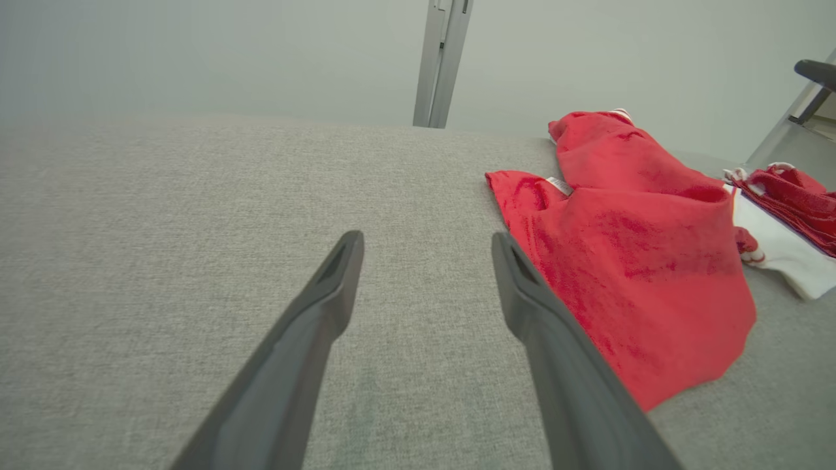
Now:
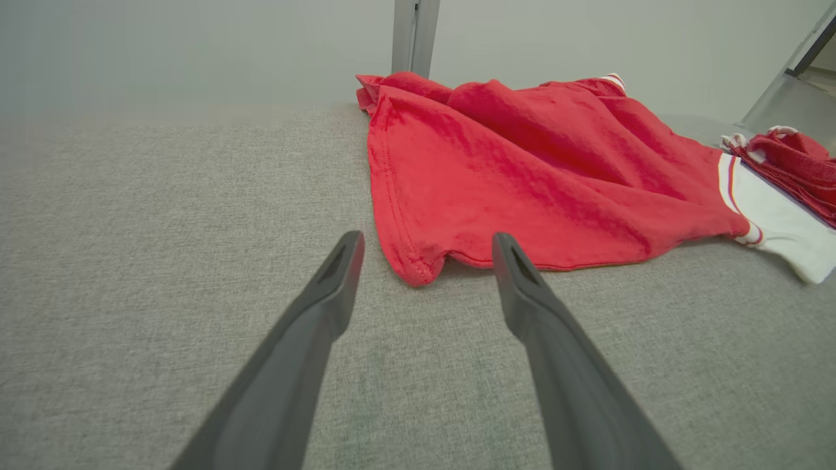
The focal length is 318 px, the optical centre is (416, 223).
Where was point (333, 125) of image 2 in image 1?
[372, 140]
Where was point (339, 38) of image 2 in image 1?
[371, 67]
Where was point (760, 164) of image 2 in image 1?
[760, 196]
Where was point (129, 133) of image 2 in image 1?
[195, 134]
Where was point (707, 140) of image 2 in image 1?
[710, 173]
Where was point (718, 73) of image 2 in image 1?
[722, 116]
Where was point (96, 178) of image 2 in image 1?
[170, 168]
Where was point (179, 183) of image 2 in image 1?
[244, 177]
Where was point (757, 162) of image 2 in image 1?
[757, 194]
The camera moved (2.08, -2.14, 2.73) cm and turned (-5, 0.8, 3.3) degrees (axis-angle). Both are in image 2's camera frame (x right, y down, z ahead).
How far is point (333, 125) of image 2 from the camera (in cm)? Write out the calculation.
Same point in image 1: (372, 140)
Lens distortion: small
Corrected for the turn = (372, 140) rotated by (5, -0.8, -3.3) degrees = (361, 112)
Shift in x = 361 - 333 = 28 px
Pixels from centre = 361 - 416 = -55 px
Depth = (focal length × move right - pixels from centre × move ahead) / shift = (318 × 2.08 - (-55) × 2.73) / 28 = (661.44 - (-150.15)) / 28 = 811.59 / 28 = 29.0 cm
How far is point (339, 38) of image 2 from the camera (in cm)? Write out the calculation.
Same point in image 1: (371, 67)
Lens distortion: small
Corrected for the turn = (371, 67) rotated by (5, -0.8, -3.3) degrees = (354, 34)
Shift in x = 354 - 339 = 15 px
Pixels from centre = 354 - 416 = -62 px
Depth = (focal length × move right - pixels from centre × move ahead) / shift = (318 × 2.08 - (-62) × 2.73) / 15 = (661.44 - (-169.26)) / 15 = 830.7 / 15 = 55.4 cm
